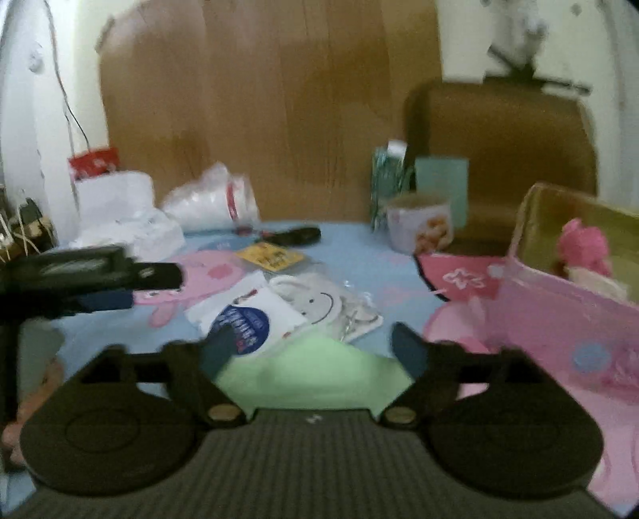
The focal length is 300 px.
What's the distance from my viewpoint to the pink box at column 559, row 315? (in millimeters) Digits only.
137
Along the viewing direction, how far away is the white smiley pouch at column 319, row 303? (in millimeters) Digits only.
230
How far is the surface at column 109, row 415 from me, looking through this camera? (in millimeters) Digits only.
46
